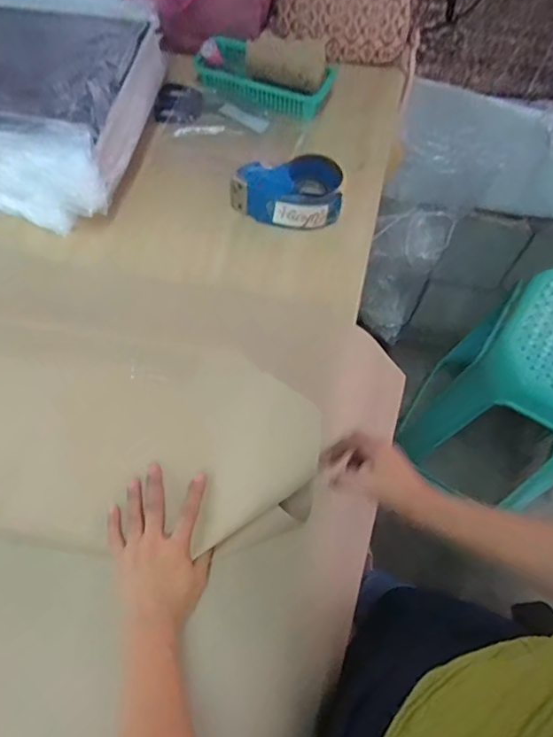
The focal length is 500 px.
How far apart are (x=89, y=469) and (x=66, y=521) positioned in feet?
0.21

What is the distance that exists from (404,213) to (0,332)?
96.0cm

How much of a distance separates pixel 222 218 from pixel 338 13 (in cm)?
43.3

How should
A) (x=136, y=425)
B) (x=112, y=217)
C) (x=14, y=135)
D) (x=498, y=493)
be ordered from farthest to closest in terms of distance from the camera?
(x=498, y=493), (x=112, y=217), (x=14, y=135), (x=136, y=425)

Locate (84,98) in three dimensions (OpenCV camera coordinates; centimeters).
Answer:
(-27.1, -37.0, 73.0)

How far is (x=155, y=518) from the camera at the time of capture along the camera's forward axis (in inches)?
19.79

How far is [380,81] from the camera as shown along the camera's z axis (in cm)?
100.1

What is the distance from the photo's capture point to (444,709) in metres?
0.32

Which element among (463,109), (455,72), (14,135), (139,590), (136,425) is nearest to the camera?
(139,590)

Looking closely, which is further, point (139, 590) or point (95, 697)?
point (95, 697)

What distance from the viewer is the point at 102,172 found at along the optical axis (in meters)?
0.72

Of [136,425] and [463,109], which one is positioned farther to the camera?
[463,109]

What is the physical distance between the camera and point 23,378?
1.967 ft

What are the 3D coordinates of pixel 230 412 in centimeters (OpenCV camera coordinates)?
(-5.4, 5.3, 56.8)

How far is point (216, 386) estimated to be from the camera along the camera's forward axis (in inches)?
23.78

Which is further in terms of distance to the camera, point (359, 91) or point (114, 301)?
point (359, 91)

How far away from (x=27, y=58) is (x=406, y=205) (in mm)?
831

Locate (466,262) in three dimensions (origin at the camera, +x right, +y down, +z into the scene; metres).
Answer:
(0.531, -0.286, 1.537)

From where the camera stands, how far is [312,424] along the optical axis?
0.53 meters

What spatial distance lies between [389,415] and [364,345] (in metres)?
0.11

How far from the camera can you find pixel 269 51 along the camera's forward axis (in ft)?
2.94

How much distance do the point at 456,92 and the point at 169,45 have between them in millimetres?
573

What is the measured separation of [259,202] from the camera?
77.8 centimetres
